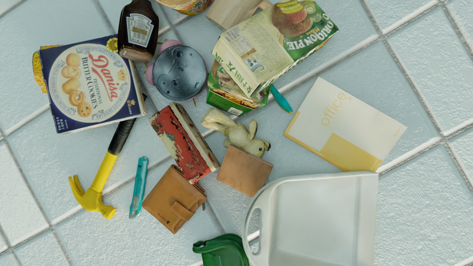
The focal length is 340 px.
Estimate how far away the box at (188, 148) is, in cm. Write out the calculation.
Edge pixels: (162, 108), (205, 175)
Real size across the line of sight ≈ 16.9 cm
Apparent size = sqrt((205 - 162)^2 + (175 - 108)^2) = 80 px
Distance = focal length * real size / apparent size = 340 * 16.9 / 80 = 71.8 cm
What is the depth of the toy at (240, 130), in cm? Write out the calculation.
Edge pixels: (201, 123), (270, 144)
Real size across the line of sight ≈ 15.2 cm
Apparent size = sqrt((270 - 201)^2 + (144 - 123)^2) = 72 px
Distance = focal length * real size / apparent size = 340 * 15.2 / 72 = 71.8 cm
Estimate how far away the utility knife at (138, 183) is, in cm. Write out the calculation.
Edge pixels: (144, 156), (133, 218)
Real size across the line of sight ≈ 14.5 cm
Apparent size = sqrt((144 - 133)^2 + (218 - 156)^2) = 63 px
Distance = focal length * real size / apparent size = 340 * 14.5 / 63 = 78.3 cm
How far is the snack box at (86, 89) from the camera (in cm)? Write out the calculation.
Edge pixels: (47, 93), (136, 72)
Real size across the line of sight ≈ 19.4 cm
Apparent size = sqrt((136 - 47)^2 + (93 - 72)^2) = 91 px
Distance = focal length * real size / apparent size = 340 * 19.4 / 91 = 72.5 cm
